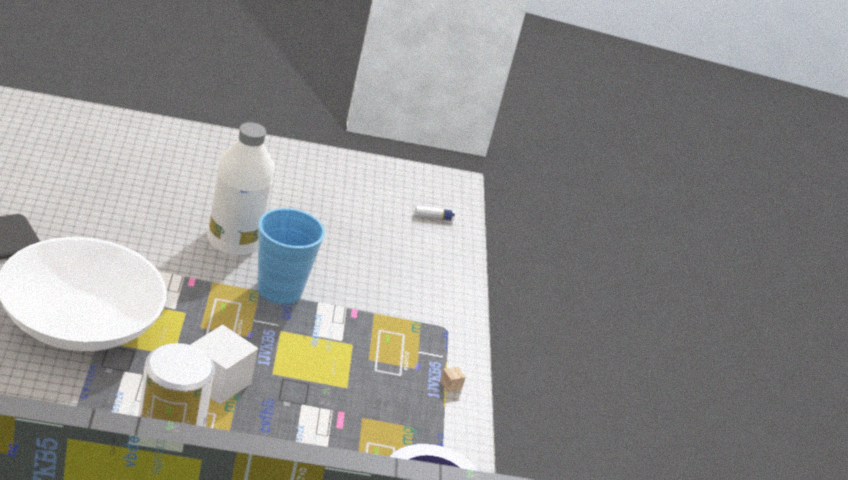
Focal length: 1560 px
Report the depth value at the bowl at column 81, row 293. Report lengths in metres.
roughly 1.71 m
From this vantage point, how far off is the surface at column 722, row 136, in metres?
roughly 4.05 m
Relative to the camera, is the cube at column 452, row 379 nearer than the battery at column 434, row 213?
yep
